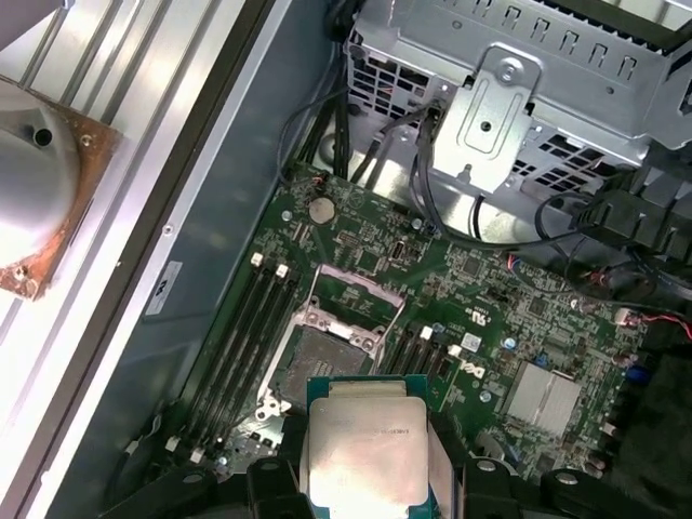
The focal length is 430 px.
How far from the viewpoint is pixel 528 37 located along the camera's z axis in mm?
257

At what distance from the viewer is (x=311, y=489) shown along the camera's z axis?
0.15 meters

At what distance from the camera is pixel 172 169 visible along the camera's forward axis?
183 mm

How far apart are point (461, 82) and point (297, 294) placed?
184 mm

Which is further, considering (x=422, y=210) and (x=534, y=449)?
(x=534, y=449)

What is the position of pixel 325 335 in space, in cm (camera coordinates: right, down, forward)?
(-1.3, 5.4, 32.3)

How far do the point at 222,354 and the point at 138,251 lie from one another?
0.16 meters

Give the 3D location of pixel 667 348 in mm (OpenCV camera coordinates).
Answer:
(234, 61, 306)

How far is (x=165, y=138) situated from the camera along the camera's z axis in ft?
1.18

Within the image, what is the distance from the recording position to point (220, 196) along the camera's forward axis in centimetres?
23.1

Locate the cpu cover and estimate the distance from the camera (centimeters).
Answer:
(374,289), 32.8 centimeters

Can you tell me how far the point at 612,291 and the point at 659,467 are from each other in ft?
0.40

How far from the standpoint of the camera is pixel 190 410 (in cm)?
32.2

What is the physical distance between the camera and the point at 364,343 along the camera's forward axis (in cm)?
31.9

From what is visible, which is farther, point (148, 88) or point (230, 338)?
point (148, 88)

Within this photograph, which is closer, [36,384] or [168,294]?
[168,294]

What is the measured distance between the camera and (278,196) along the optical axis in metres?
0.34

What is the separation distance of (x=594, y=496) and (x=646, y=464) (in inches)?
9.47
